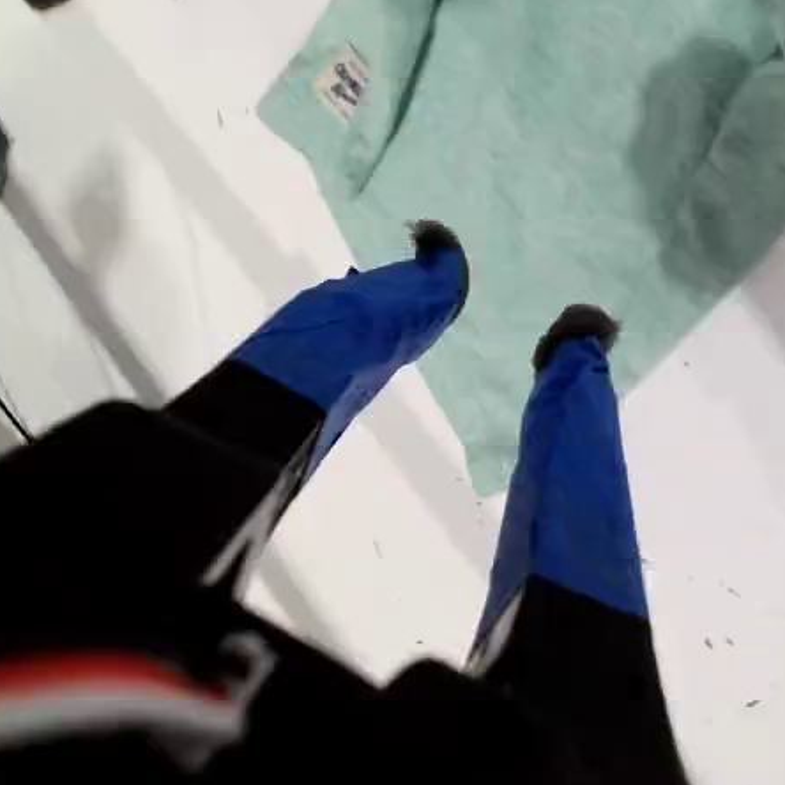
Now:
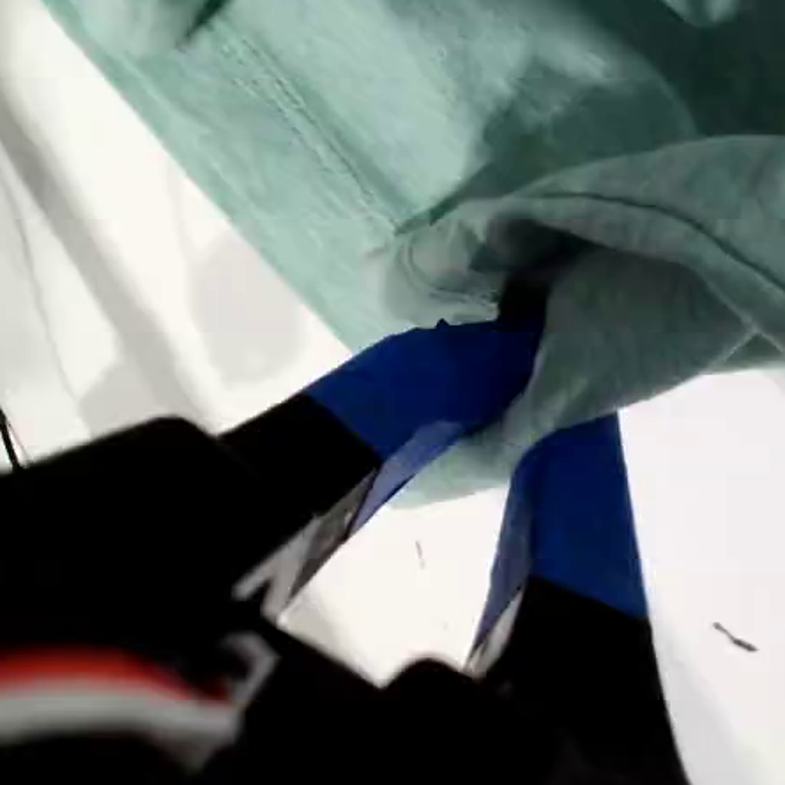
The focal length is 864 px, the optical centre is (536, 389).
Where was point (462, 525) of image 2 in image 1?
[405, 511]
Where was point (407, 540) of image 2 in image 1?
[372, 538]
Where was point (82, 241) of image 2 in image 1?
[150, 373]
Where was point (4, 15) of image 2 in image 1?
[109, 230]
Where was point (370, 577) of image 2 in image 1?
[350, 583]
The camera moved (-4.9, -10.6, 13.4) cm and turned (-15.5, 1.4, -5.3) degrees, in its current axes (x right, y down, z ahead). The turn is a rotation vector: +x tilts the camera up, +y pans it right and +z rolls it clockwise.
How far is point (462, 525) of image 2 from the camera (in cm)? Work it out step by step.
Match in image 1: (405, 511)
Lens distortion: small
Corrected for the turn = (405, 511) rotated by (15.5, -1.4, 5.3) degrees = (383, 262)
Disparity in y = 262 - 525 = -263 px
Pixels from centre = 262 - 389 = -127 px
Depth = (focal length × move down - pixels from centre × move ahead) / disparity = (864 × (-10.6) - (-127) × 13.4) / (-263) = (-9158.4 - (-1701.8)) / (-263) = -7456.6 / (-263) = 28.4 cm
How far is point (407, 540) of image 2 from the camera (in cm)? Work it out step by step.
Match in image 1: (372, 538)
Lens distortion: small
Corrected for the turn = (372, 538) rotated by (15.5, -1.4, 5.3) degrees = (349, 286)
Disparity in y = 286 - 540 = -254 px
Pixels from centre = 286 - 389 = -103 px
Depth = (focal length × move down - pixels from centre × move ahead) / disparity = (864 × (-10.6) - (-103) × 13.4) / (-254) = (-9158.4 - (-1380.2)) / (-254) = -7778.2 / (-254) = 30.6 cm
